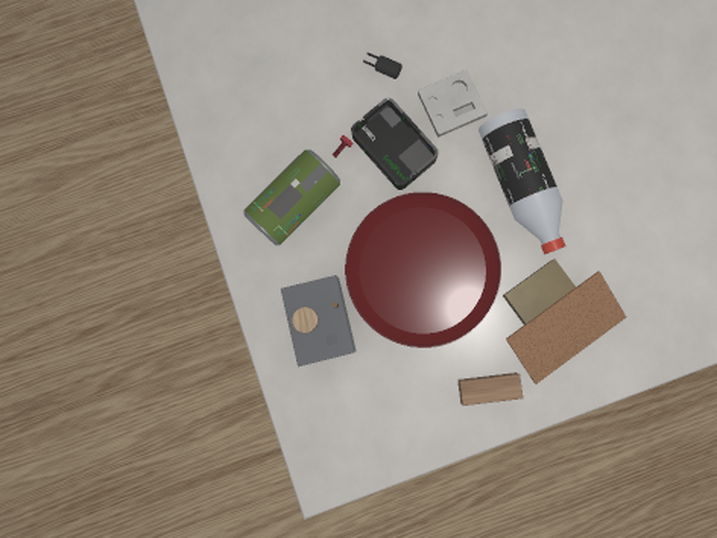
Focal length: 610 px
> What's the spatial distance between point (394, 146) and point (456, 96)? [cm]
11.2
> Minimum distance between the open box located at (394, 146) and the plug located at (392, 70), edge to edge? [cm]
3.7
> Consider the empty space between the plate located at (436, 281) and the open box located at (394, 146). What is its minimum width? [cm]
1.1
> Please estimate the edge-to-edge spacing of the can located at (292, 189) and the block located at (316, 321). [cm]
5.8
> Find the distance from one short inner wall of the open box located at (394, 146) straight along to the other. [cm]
10.0
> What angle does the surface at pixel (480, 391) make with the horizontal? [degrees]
0
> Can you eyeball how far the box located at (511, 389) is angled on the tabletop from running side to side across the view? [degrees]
6
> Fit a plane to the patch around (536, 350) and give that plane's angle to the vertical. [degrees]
71
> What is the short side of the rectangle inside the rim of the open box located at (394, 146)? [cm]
6.5
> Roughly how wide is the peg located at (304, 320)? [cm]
3.1
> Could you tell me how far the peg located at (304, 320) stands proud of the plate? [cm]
1.2
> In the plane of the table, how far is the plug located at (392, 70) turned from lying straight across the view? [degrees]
25
